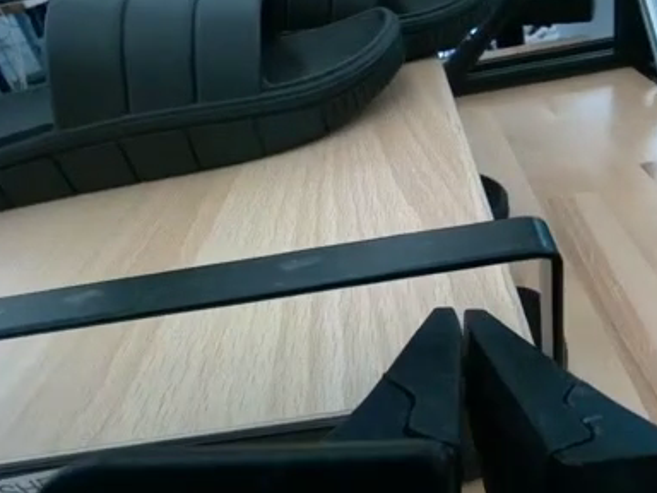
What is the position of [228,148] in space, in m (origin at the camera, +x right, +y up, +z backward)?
(-0.040, 0.040, -0.233)

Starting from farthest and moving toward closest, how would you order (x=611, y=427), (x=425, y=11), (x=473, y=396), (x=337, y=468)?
(x=425, y=11) > (x=473, y=396) > (x=611, y=427) > (x=337, y=468)

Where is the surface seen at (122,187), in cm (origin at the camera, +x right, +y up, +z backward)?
(-8.6, 2.5, -24.8)

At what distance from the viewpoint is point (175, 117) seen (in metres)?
0.22

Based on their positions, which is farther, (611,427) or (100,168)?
(100,168)

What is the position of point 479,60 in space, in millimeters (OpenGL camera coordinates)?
(198, 243, -699)

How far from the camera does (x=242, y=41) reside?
0.725 feet

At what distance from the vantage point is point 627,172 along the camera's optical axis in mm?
433

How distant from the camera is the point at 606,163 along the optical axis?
0.45 metres

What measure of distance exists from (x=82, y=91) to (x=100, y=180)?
0.126 ft

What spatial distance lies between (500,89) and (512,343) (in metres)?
0.64

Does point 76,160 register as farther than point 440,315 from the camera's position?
Yes

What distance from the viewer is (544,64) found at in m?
0.65

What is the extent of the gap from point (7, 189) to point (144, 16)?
0.301 feet

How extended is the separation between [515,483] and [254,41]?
19.4cm

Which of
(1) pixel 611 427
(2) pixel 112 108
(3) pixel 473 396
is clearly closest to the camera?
(1) pixel 611 427

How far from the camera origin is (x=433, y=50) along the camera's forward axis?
0.994ft

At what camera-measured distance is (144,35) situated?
218mm

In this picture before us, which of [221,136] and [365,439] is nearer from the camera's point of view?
[365,439]

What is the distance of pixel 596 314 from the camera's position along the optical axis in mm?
310

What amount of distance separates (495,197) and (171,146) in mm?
260

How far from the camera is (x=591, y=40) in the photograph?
2.210 feet

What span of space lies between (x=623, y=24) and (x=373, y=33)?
19.93 inches
